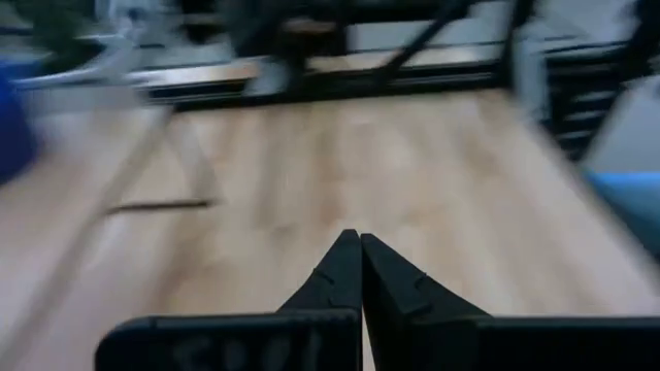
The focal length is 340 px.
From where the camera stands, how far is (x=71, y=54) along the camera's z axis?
0.483 meters

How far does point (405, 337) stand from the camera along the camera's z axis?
0.204 ft

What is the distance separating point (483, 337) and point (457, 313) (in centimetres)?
2.3

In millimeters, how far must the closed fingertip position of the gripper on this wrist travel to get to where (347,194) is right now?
294

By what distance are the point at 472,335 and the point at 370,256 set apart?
49 millimetres

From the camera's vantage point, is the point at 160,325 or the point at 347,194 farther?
the point at 347,194

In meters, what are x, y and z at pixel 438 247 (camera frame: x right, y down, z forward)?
(0.106, 0.059, 0.334)

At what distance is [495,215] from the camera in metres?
0.363

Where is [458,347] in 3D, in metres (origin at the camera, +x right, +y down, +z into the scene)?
(0.016, 0.021, 0.043)

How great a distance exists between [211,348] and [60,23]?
0.607 meters

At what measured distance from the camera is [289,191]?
16.28 inches

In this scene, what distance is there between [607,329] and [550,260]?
0.334m

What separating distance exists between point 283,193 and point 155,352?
37.7 centimetres

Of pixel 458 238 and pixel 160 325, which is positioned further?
pixel 458 238

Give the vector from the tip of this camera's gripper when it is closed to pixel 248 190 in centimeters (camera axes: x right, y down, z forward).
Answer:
(-11.6, -1.8, 30.9)

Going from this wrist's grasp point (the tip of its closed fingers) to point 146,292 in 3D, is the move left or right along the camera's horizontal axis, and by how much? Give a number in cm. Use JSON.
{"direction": "left", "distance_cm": 18.5}

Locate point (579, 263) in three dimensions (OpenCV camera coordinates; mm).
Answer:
(231, 70, 310)

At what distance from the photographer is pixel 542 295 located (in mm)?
287

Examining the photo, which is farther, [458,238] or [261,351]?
[458,238]

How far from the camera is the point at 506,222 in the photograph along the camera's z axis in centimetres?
35.5

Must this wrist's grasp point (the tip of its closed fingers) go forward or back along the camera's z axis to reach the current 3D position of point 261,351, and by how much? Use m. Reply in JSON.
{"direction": "back", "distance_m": 0.073}

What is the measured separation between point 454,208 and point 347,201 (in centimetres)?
12.2

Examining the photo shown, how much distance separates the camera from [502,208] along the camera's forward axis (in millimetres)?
371

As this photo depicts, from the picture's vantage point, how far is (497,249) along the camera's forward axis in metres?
0.328

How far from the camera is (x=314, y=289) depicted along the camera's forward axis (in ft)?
0.225
